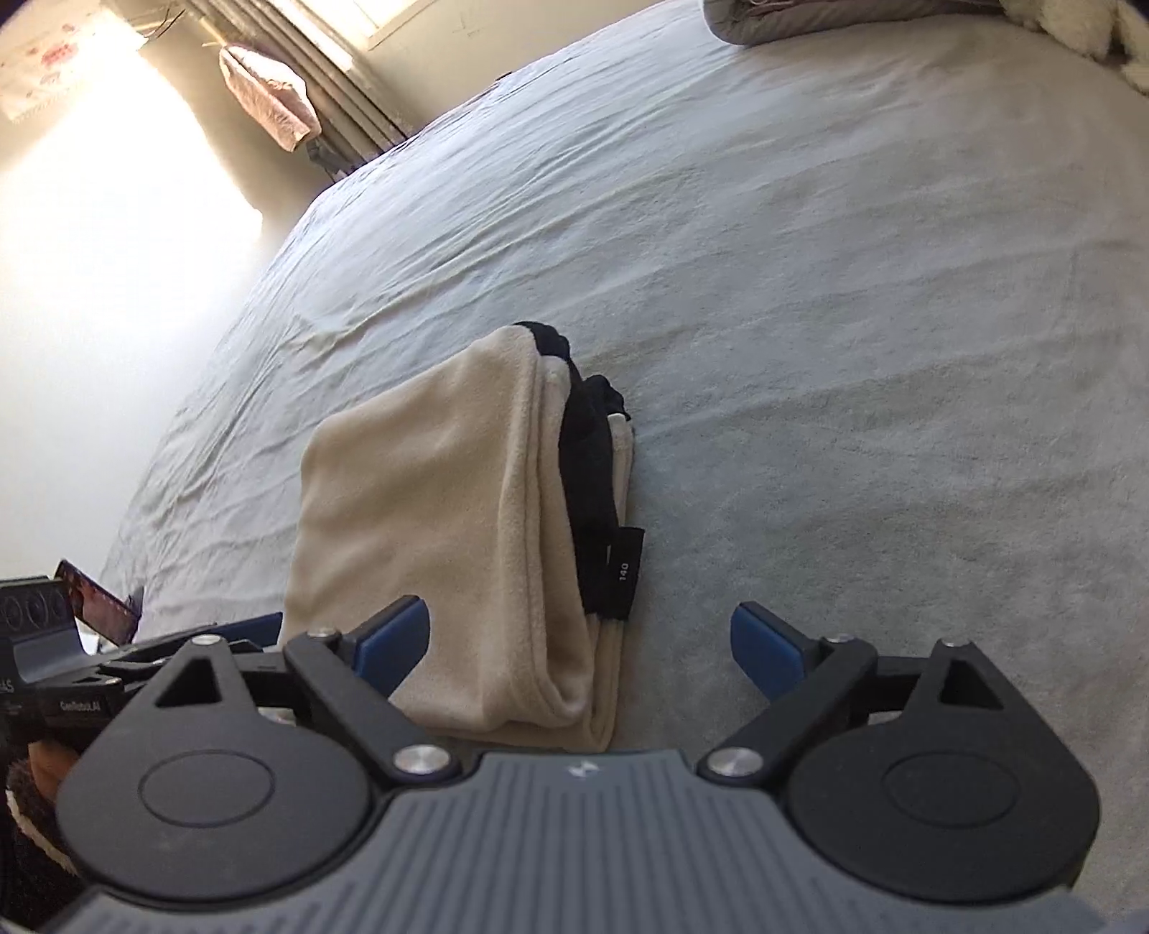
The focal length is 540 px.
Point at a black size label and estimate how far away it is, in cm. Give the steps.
Location: (624, 562)
Edge pixels: (616, 619), (630, 526)
Apparent size = √((630 − 616)² + (619 − 526)²) = 94 px
Real size ≈ 3.3 cm
Depth = focal length × real size / apparent size = 540 × 3.3 / 94 = 19.0 cm
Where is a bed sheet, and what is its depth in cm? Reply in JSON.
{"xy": [852, 267], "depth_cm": 22.0}
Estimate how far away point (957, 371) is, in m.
0.17
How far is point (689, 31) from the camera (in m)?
0.61
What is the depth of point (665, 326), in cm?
26.7
